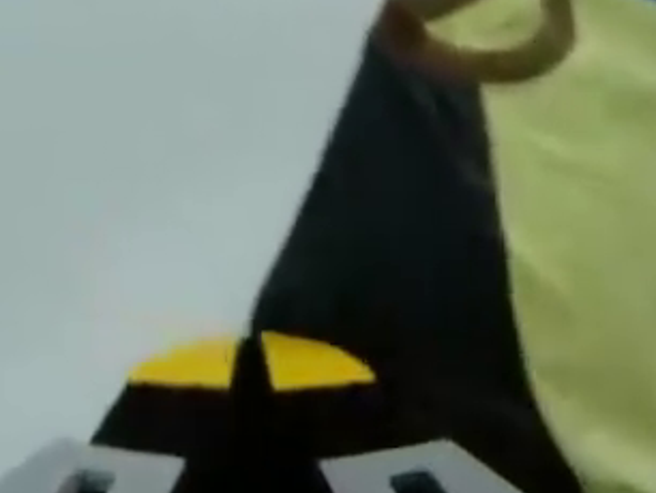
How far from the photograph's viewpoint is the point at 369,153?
157 millimetres

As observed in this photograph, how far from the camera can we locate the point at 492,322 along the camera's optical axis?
5.52 inches

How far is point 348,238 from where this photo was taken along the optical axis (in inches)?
5.79

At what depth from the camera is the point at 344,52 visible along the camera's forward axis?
7.01 inches

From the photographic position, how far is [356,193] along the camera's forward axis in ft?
0.500

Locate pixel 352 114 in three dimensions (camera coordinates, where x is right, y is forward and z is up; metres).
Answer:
(0.010, 0.162, 0.048)

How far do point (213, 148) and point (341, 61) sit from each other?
0.065m

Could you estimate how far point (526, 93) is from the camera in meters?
0.172

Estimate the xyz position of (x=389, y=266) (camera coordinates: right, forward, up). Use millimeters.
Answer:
(19, 145, -7)

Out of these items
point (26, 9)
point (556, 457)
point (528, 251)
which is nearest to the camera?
point (556, 457)

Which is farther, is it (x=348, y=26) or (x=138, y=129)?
(x=348, y=26)

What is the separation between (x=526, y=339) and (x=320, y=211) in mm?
82

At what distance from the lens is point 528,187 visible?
0.158 m

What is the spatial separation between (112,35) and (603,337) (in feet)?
0.779

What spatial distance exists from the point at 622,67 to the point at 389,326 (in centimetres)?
17.2

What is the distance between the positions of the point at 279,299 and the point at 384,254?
36mm

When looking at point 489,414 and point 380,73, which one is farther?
point 380,73

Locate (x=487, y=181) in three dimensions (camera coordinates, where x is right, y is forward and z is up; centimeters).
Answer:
(5.8, 15.7, 2.1)

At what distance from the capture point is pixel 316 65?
17.4cm

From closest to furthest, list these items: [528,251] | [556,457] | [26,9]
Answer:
[556,457]
[528,251]
[26,9]

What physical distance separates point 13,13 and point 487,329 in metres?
0.263

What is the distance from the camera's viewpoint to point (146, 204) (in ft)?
0.490

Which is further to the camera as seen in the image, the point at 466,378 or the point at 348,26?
the point at 348,26
